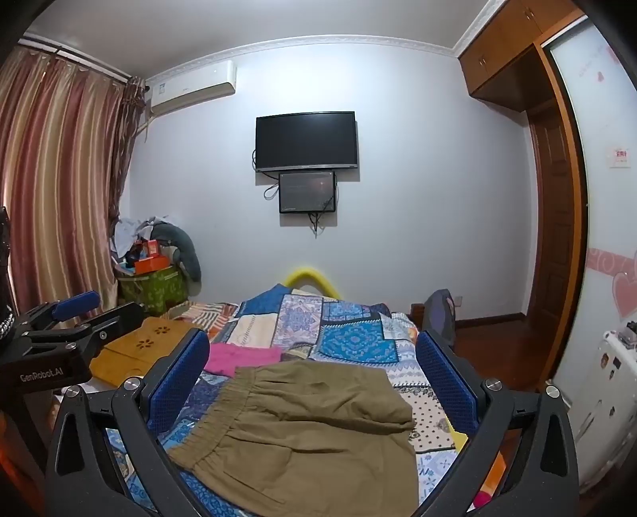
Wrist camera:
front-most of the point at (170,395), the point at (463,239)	The point at (170,395)
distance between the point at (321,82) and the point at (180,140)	4.2 ft
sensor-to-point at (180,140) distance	5.7 ft
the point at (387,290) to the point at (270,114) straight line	5.4 ft
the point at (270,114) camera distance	5.4 ft
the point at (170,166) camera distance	5.9 ft
